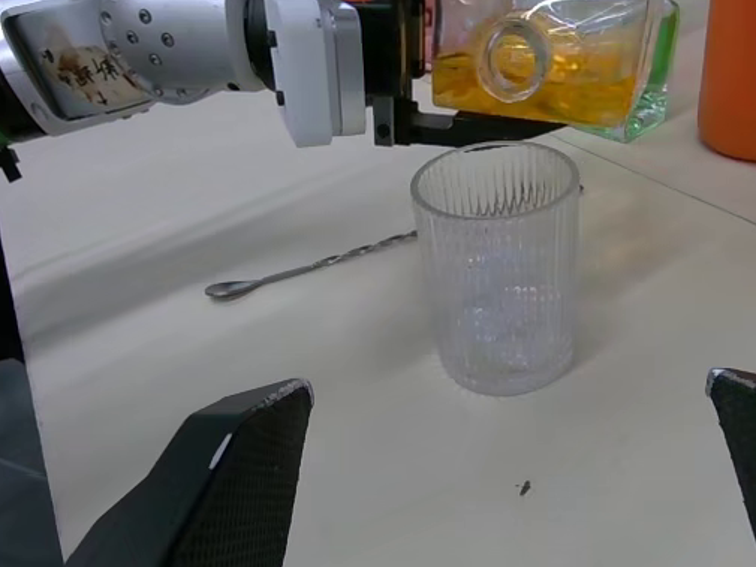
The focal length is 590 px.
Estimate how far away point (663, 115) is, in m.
0.475
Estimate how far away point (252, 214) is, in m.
0.422
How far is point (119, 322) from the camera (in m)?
0.343
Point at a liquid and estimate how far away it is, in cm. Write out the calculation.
Pixel: (583, 92)
Edge pixels: (433, 64), (634, 86)
Span in the image = sqrt((634 - 433)^2 + (86 - 64)^2) = 202 px
True span ≈ 8.2 cm
Distance = focal length * true span / span in the image = 590 * 8.2 / 202 = 24.0 cm
